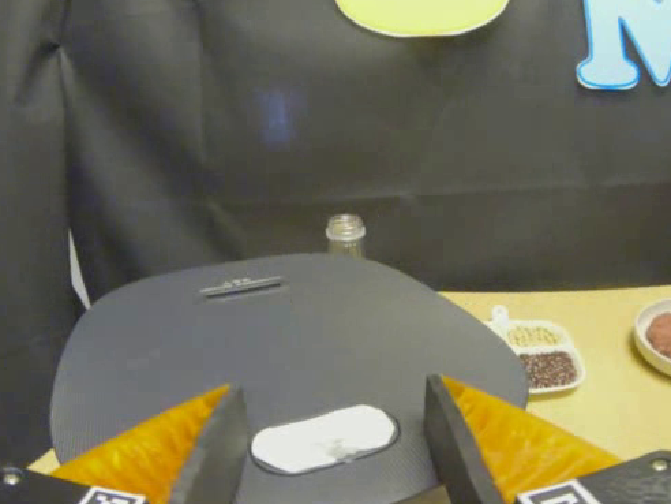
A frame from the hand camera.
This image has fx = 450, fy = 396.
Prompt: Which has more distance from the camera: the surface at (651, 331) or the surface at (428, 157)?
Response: The surface at (428, 157)

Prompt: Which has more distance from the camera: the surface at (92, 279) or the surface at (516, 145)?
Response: The surface at (92, 279)

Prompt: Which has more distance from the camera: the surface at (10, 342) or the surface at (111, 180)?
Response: The surface at (111, 180)

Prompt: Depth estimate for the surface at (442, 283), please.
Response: 744mm

